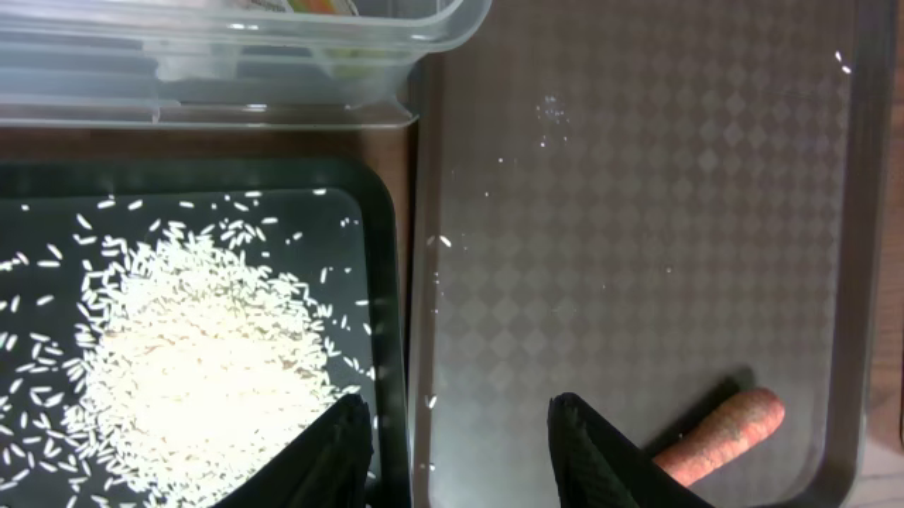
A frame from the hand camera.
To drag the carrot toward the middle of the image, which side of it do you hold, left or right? Left
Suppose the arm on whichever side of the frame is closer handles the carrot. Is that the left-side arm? No
